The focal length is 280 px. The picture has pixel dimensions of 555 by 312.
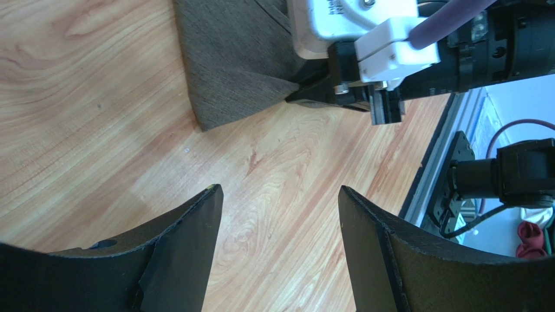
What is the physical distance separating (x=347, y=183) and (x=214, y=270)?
17.6 cm

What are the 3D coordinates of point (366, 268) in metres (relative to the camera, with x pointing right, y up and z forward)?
(0.031, -0.040, 0.102)

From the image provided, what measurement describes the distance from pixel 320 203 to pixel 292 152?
0.062 meters

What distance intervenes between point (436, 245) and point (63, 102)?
213 millimetres

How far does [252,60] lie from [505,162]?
378 mm

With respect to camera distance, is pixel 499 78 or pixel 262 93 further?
pixel 262 93

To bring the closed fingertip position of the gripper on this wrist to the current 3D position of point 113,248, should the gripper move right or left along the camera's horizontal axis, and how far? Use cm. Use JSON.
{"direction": "left", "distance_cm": 4.1}

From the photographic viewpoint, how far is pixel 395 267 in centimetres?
7.7

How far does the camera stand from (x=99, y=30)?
7.56 inches

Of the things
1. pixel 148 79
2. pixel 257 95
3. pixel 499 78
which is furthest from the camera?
pixel 257 95

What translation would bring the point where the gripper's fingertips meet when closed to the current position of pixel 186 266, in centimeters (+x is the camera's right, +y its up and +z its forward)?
(-3.1, -1.8, -5.5)

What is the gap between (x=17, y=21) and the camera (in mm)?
167

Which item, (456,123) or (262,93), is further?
(456,123)

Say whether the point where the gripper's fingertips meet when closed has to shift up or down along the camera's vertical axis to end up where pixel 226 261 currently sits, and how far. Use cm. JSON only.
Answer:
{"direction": "down", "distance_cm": 6.4}

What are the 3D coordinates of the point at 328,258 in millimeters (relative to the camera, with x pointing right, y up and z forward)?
(50, -104, 294)

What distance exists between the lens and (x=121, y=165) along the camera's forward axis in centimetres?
18.9

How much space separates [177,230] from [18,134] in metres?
0.145

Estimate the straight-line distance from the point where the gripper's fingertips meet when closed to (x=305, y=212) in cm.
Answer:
14.1

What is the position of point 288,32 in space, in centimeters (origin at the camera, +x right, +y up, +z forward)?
(0.7, 12.9, 28.5)

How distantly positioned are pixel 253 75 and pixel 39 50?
0.148 metres

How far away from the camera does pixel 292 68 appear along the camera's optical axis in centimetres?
27.9

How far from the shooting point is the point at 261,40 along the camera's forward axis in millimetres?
268

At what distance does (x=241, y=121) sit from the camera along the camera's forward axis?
0.250 m

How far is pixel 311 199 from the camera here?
0.952ft

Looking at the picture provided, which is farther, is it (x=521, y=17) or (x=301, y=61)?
(x=301, y=61)

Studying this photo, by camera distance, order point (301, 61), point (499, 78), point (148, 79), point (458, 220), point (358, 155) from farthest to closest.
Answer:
1. point (458, 220)
2. point (358, 155)
3. point (301, 61)
4. point (148, 79)
5. point (499, 78)

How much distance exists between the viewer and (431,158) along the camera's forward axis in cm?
45.3
